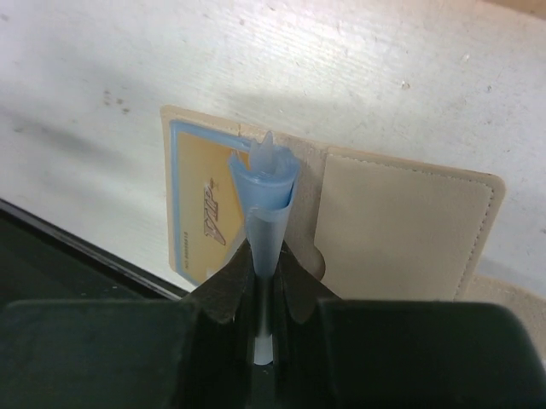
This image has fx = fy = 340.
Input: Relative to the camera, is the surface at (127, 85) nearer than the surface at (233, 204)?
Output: no
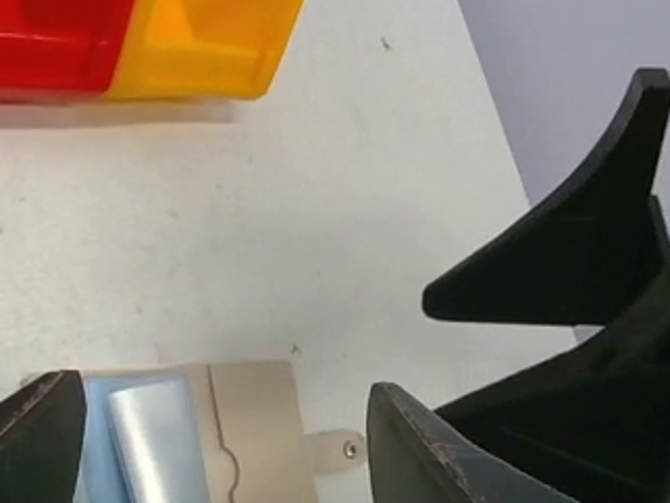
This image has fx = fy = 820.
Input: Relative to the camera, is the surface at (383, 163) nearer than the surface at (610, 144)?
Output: no
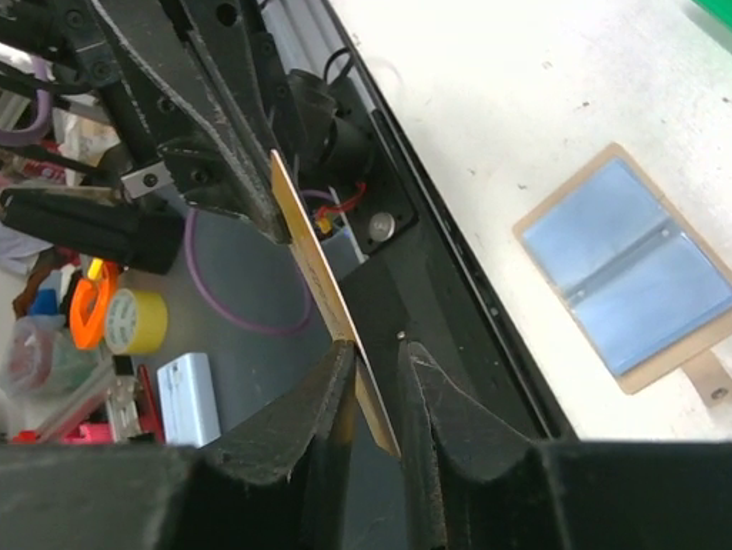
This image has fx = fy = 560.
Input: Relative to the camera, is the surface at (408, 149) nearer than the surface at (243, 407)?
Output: yes
